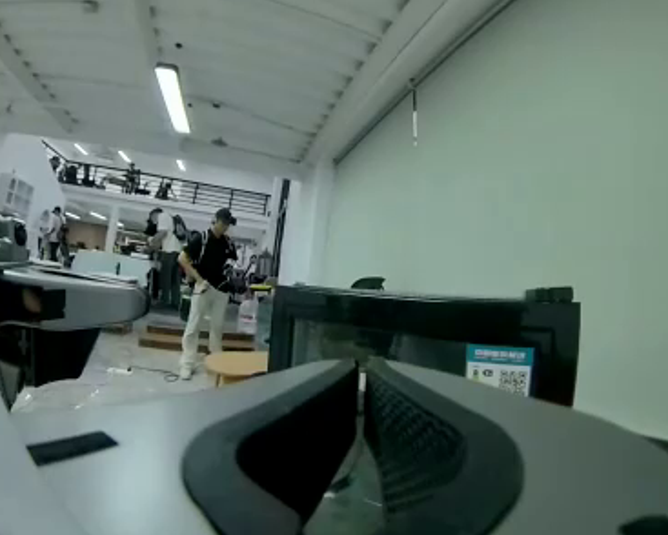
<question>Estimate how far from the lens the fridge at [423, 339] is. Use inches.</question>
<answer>11.4 in</answer>
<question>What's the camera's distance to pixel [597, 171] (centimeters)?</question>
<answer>63.7 cm</answer>
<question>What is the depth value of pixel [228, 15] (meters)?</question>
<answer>1.539 m</answer>
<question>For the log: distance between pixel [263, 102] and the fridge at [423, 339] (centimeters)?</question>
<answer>318.9 cm</answer>
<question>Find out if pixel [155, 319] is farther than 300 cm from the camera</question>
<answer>yes</answer>
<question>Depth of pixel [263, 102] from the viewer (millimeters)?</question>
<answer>2698 mm</answer>
